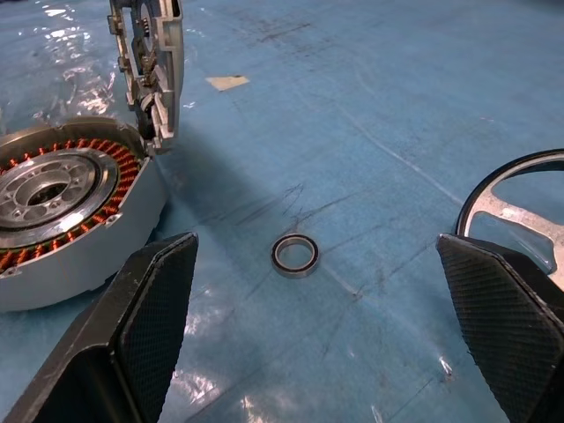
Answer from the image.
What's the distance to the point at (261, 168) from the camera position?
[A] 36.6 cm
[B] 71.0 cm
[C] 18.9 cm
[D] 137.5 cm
[C] 18.9 cm
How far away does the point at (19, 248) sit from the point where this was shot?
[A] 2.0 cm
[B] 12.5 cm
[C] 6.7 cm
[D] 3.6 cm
[B] 12.5 cm
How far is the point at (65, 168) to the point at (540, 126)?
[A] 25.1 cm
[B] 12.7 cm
[A] 25.1 cm
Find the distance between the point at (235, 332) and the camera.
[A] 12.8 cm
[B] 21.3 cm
[A] 12.8 cm
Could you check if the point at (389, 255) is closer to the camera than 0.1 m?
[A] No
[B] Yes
[A] No
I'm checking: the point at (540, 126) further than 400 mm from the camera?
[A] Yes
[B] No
[B] No
